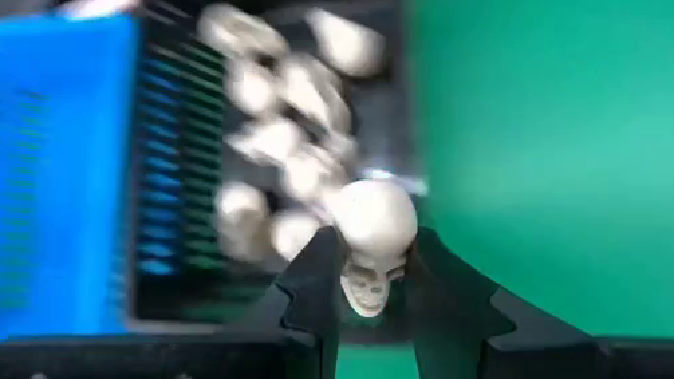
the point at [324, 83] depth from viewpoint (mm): 176
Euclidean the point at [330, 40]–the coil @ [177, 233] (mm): not visible
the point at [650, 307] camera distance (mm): 146
